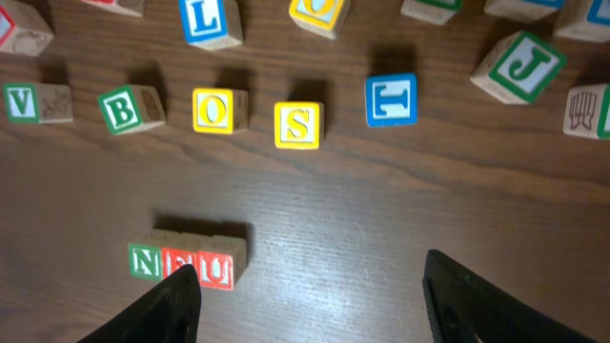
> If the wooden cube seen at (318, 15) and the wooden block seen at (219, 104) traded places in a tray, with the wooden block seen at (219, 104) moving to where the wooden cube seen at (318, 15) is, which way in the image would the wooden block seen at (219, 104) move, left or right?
right
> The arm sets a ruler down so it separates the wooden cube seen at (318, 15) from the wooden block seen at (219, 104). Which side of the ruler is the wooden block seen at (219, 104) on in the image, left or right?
left
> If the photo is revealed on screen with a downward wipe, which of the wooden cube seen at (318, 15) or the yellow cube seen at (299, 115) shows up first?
the wooden cube
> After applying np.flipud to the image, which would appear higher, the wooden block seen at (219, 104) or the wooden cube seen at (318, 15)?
the wooden block
